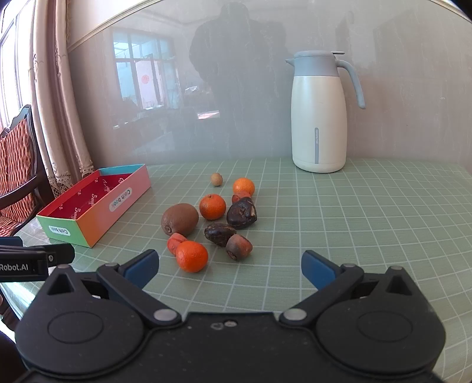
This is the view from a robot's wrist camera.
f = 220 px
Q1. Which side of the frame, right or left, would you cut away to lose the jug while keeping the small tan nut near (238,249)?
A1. Right.

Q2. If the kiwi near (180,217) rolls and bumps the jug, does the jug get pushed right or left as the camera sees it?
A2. Right.

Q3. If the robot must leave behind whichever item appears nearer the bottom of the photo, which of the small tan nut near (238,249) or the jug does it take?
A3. The jug.

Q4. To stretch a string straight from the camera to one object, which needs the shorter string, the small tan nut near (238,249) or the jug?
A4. The small tan nut.

